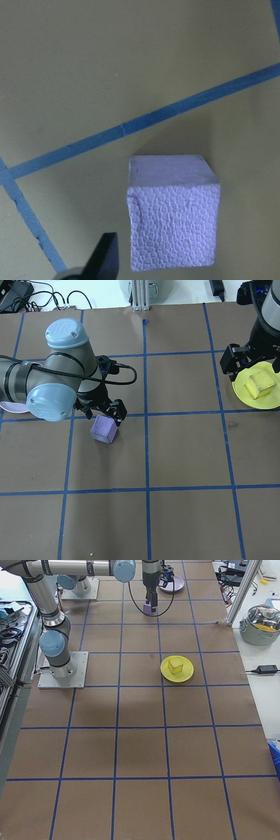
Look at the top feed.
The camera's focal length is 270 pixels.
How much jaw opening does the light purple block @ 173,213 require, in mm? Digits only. 54
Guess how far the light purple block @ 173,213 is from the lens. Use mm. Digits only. 163
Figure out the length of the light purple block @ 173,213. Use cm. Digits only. 8.0
